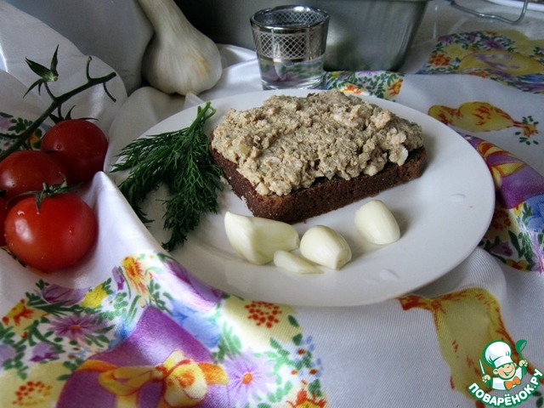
Operator: Depth of the dill sprig @ (175, 173) from the viewer? Use millimetres.
Robot: Approximately 442 mm
Operator: Depth of the peeled garlic clove @ (259, 237) from the viewer? Use millimetres.
Robot: Approximately 394 mm
Operator: Depth of the red tomato @ (51, 231) from the viewer? Use millimetres.
Robot: Approximately 376 mm
Operator: Depth of the dark brown bread @ (319, 190) from the viewer? Use millimetres.
Robot: Approximately 426 mm
Operator: Depth of the white ceramic plate @ (371, 271) from the viewer? Use millimetres.
Robot: Approximately 379 mm
